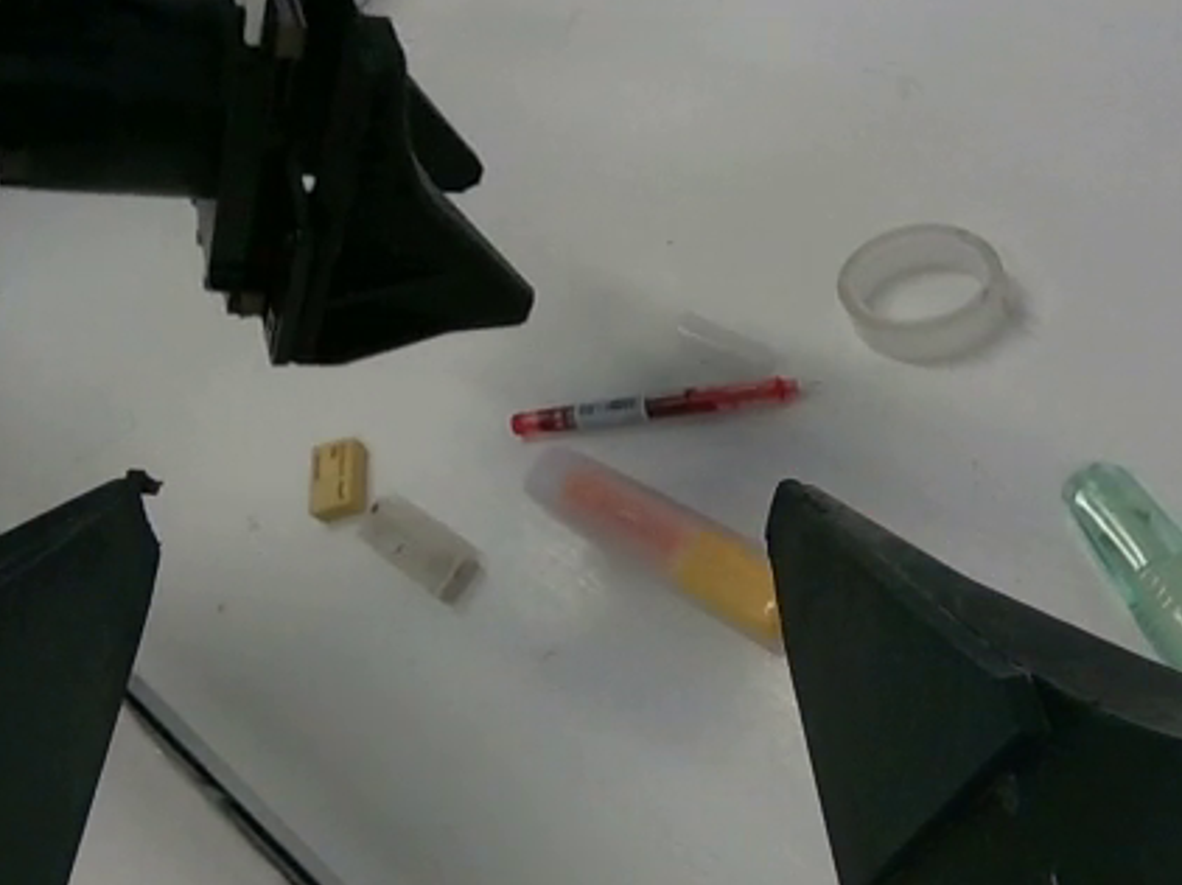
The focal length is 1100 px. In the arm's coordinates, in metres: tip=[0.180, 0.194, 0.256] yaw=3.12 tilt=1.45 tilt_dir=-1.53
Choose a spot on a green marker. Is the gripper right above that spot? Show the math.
Green marker: pixel (1177, 583)
Going straight down, the gripper lands at: (855, 816)
Gap right in the picture ~ 0.102 m
Gap up in the picture ~ 0.051 m
Picture right, in the arm's axes = (cos(yaw), sin(yaw)) = (cos(3.12), sin(3.12)) = (-1.000, 0.022)
Picture up, in the arm's axes = (-sin(yaw), cos(yaw)) = (-0.022, -1.000)
Move = gap right * picture right + gap up * picture up = 0.102 * (-1.000, 0.022) + 0.051 * (-0.022, -1.000) = (-0.103, -0.049) m
Target = tip + move = (0.180, 0.194) + (-0.103, -0.049) = (0.077, 0.145) m
Length of the move = sqrt((-0.103)**2 + (-0.049)**2) = 0.114 m
Lined up (within 0.02 m)? 0.114 >= 0.02, so no
